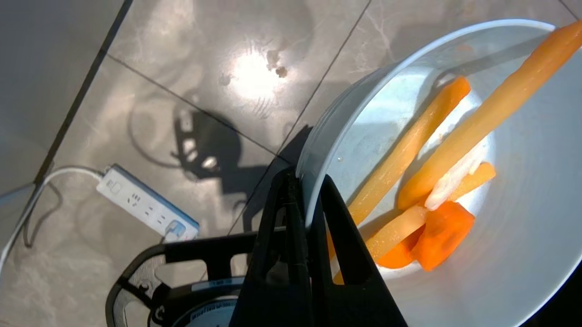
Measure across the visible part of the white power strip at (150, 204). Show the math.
True size ≈ 6.2 cm
Endpoints: (139, 220), (158, 194)
Size in pixels = √((158 - 139)² + (220 - 194)²) = 32 px
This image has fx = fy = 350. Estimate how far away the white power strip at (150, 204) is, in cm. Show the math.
Distance = focal length · true size / size in pixels = 350 · 6.2 / 32 = 67.8 cm
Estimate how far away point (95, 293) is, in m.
0.736
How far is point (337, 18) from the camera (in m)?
0.673
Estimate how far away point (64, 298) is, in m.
0.728
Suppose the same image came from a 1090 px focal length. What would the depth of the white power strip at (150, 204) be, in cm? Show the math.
Distance = focal length · true size / size in pixels = 1090 · 6.2 / 32 = 211.2 cm
